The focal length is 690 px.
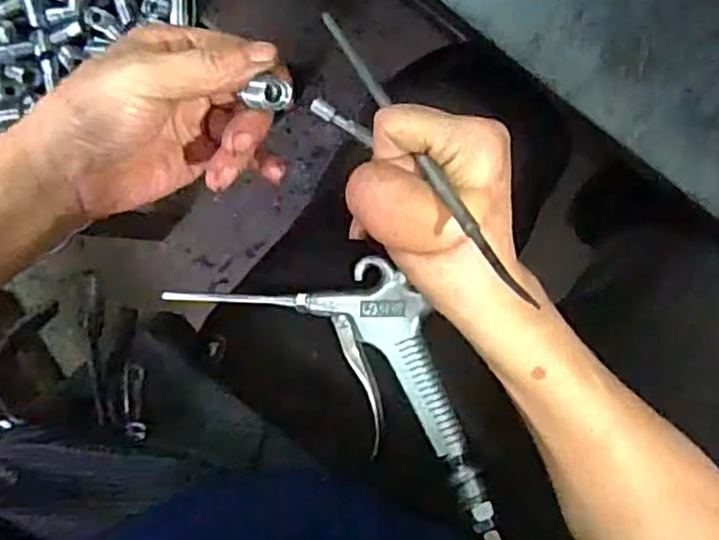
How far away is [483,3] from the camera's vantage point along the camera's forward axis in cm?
30.3

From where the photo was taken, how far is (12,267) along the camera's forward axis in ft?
1.05

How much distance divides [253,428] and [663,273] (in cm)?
24.4

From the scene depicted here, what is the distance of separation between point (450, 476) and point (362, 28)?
0.66 m

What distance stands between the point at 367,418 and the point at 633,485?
6.22 inches

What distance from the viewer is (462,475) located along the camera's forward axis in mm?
391

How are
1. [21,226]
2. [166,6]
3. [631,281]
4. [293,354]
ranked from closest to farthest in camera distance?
1. [21,226]
2. [631,281]
3. [293,354]
4. [166,6]

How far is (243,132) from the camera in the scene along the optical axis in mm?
317

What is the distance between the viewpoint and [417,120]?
279 mm

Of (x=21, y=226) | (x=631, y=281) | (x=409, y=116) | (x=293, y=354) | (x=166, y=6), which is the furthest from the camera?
(x=166, y=6)

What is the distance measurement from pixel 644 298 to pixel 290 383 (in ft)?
0.68

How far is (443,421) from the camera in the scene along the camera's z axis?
1.308ft

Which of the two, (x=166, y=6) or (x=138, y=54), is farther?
(x=166, y=6)

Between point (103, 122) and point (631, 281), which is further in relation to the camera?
point (631, 281)

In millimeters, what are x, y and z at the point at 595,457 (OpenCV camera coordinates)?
(107, 85, 307)

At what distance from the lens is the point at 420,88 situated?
49.8cm

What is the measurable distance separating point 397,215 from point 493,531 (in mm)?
209

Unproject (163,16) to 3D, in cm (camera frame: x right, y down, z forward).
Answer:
(-14.1, -18.6, 51.6)

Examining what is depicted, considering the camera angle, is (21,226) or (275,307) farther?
(275,307)

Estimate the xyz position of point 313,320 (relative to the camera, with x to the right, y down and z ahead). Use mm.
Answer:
(-26, 30, 430)

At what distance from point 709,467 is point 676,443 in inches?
0.78

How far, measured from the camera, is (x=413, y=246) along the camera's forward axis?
282mm

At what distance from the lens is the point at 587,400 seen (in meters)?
0.31
